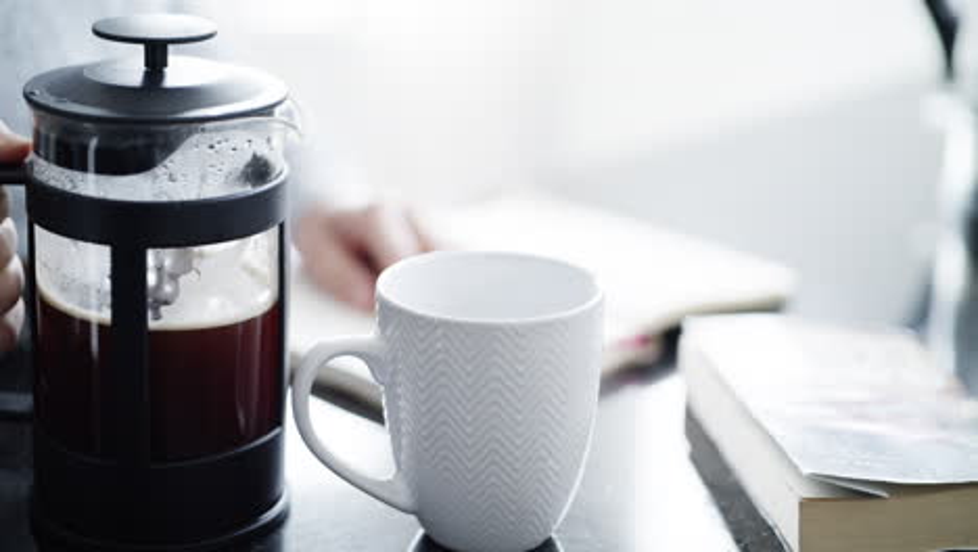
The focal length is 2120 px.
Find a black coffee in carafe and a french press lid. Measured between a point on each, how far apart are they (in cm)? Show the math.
Black coffee in carafe: at (182, 381), depth ≈ 85.4 cm
French press lid: at (141, 97), depth ≈ 81.7 cm
Offset across the image ≈ 11.2 cm
Depth offset = 85.4 − 81.7 = 3.7 cm
Straight-line distance = √(offset across the image² + depth offset²) = √(11.2² + 3.7²) = 11.8 cm
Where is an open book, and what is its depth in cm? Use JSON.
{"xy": [594, 245], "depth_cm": 126.1}
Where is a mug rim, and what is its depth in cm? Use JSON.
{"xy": [487, 320], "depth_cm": 84.4}
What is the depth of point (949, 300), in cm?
127.0
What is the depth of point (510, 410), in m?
0.85
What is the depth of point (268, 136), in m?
0.87
